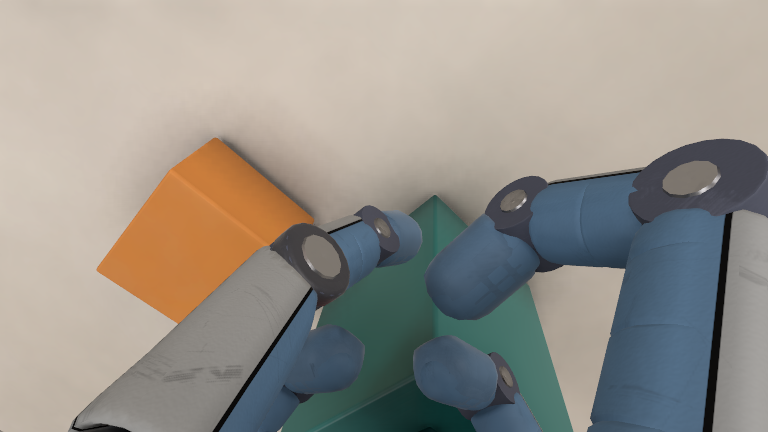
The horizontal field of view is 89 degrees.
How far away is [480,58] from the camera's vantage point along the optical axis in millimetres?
206

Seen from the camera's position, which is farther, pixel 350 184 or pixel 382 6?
pixel 350 184

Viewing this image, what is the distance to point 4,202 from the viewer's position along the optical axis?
0.29 metres

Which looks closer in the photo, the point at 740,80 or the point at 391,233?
the point at 391,233

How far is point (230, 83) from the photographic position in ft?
0.74

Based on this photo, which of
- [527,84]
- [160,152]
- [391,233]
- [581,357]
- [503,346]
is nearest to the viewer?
[391,233]

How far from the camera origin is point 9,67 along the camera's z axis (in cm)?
23.7

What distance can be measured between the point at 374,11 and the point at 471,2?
0.05 metres

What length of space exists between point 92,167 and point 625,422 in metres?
0.32

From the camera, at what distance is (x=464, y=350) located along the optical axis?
4.35 inches

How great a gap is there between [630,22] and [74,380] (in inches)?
21.83

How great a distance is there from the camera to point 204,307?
0.06 metres

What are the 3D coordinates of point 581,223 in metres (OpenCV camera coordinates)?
(0.036, 0.001, 0.072)

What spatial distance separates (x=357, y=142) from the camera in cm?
23.7

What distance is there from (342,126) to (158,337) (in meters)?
0.27

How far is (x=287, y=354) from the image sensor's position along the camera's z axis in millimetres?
63

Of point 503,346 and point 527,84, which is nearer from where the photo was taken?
point 503,346

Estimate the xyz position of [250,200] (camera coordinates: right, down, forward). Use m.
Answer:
(-0.077, -0.009, 0.227)

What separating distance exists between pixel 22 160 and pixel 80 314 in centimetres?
15.0

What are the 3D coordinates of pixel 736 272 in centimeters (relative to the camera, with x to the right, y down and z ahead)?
(4.2, 0.7, 4.7)

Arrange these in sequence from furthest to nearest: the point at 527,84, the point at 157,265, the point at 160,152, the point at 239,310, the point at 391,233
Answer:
the point at 160,152, the point at 157,265, the point at 527,84, the point at 391,233, the point at 239,310

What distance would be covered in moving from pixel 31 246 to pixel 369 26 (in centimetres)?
31.8

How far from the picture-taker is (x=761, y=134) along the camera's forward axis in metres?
0.21
